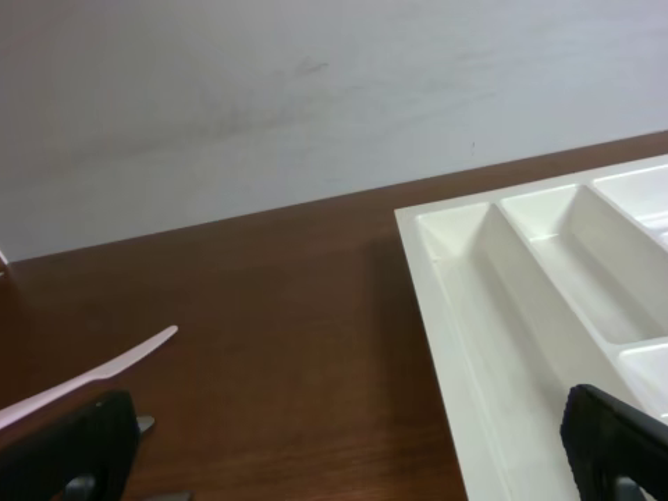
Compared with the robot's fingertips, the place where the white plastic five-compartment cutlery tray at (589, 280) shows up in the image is higher.
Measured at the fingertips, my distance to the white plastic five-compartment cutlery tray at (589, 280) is 334 millimetres.
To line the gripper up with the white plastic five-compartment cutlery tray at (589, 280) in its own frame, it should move 192 millimetres right and 111 millimetres down.
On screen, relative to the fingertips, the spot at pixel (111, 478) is lower.
